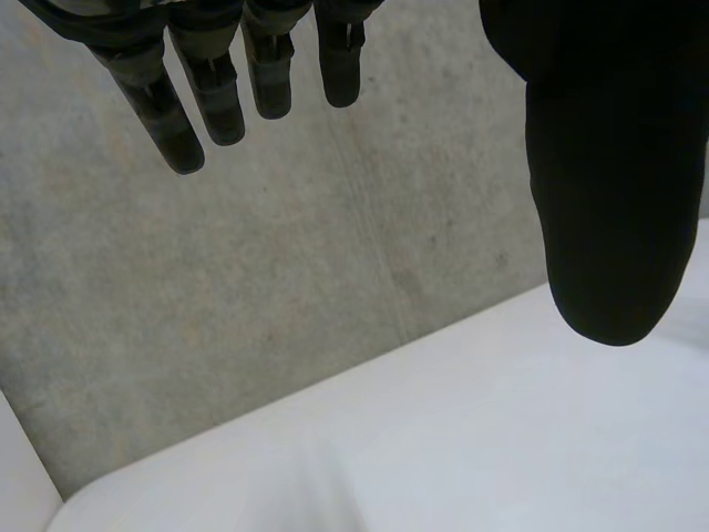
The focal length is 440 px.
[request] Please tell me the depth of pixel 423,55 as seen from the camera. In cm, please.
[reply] 69.2 centimetres
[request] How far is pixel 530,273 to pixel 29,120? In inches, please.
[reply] 31.8 inches
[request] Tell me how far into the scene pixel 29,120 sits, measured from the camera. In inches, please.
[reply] 22.4 inches
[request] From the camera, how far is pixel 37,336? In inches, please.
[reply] 23.7 inches
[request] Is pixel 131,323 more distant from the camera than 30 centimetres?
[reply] Yes
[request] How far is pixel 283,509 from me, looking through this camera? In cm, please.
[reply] 47.1 centimetres
